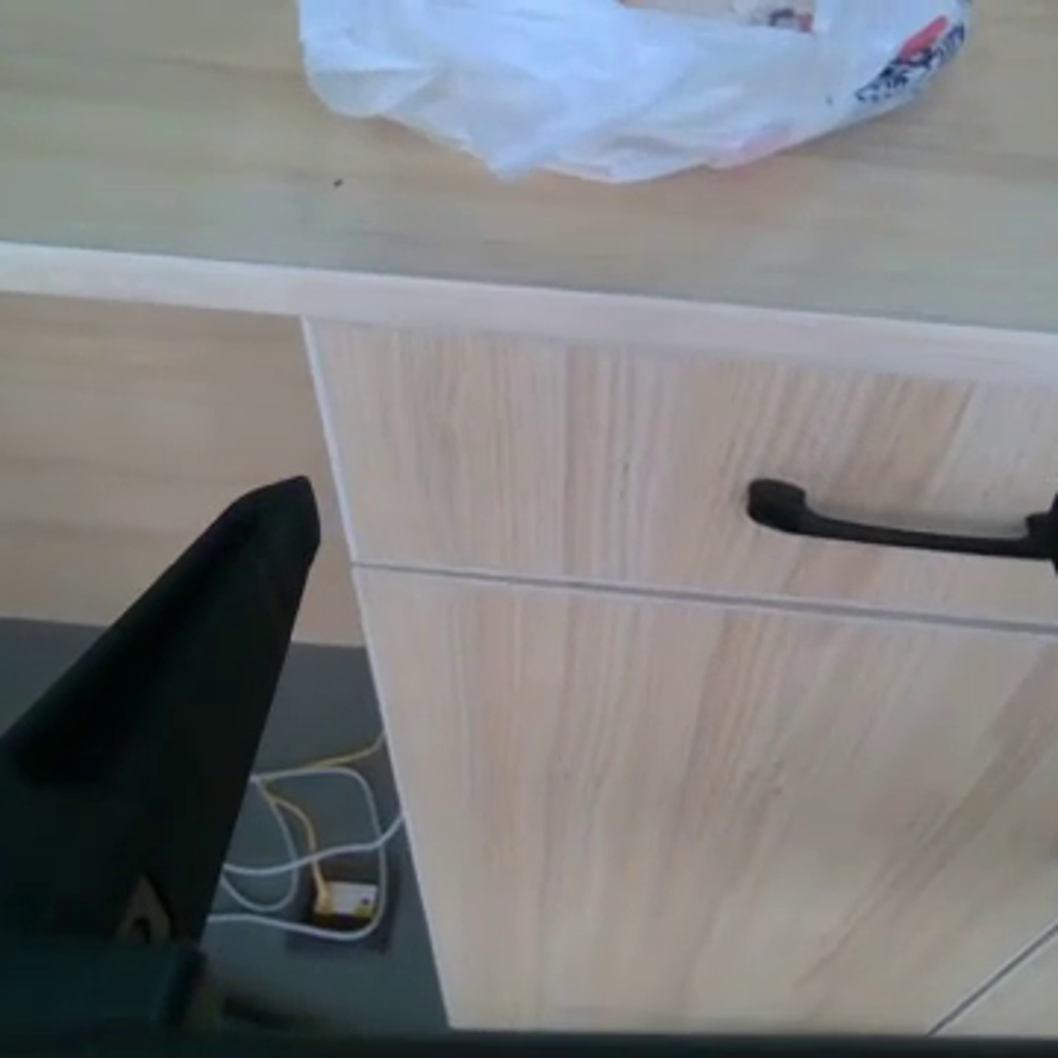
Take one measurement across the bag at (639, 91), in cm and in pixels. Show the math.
Physical span: about 20.9 cm
Edges: (315, 91), (921, 91)
Span in pixels = 921 - 315 = 606 px
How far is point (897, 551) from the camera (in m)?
0.38
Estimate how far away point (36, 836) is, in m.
0.07
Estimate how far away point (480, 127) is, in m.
0.31
